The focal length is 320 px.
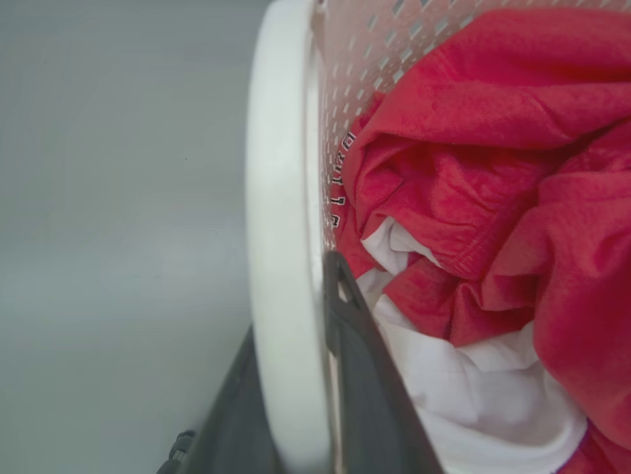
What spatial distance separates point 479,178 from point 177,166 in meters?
0.307

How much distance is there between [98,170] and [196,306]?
187mm

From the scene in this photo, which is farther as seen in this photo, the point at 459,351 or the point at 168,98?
the point at 168,98

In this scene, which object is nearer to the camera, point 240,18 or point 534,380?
point 534,380

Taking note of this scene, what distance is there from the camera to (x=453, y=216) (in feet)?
0.545

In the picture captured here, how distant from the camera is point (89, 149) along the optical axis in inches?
13.52

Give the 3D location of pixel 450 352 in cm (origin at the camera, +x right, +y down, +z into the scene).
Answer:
(6.8, 5.8, 15.8)

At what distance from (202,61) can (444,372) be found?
15.41 inches

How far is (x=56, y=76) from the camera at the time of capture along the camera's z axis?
1.131 ft

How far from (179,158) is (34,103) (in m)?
0.170

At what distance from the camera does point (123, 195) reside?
0.346m

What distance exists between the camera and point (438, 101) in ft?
0.512

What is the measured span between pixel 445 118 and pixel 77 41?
1.365 ft

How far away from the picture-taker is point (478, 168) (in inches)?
6.63

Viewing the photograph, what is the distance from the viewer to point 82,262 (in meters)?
0.350

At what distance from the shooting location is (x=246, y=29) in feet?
1.234

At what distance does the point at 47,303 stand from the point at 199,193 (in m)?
0.214

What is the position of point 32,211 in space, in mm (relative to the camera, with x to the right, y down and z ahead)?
(-306, -28, 333)

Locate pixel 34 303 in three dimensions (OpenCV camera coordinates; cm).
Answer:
(-31.9, 7.5, 34.5)

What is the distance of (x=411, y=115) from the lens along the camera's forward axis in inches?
6.11

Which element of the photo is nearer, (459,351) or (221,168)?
(459,351)
